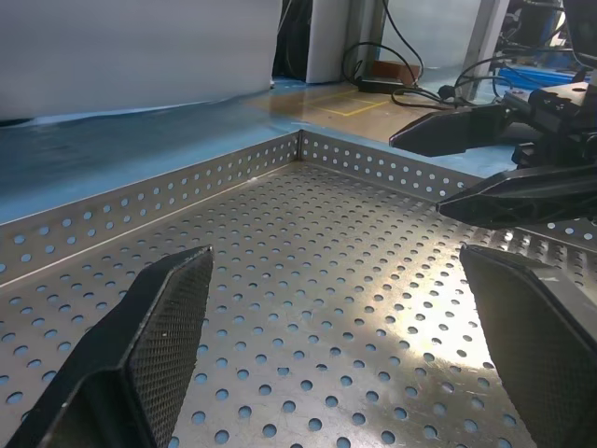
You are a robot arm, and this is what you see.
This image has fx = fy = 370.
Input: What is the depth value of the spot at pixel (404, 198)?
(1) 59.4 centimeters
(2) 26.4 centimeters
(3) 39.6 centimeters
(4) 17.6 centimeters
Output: 3
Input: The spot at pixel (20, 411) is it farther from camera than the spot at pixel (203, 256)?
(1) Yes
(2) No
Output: 1
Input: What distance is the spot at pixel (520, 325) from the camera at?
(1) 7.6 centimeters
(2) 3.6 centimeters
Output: 1
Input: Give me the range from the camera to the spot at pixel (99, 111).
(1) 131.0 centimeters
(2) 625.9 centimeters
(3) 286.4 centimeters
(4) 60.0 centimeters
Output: 4
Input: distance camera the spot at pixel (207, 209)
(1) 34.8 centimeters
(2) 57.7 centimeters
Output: 1
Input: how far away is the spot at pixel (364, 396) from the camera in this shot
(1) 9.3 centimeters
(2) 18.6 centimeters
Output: 2
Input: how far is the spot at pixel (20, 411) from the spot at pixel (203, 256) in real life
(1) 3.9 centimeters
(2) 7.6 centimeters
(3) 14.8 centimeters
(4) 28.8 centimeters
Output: 3
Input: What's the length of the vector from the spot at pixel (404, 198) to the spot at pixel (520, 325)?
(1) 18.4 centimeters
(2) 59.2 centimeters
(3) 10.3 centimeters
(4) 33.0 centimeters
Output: 4
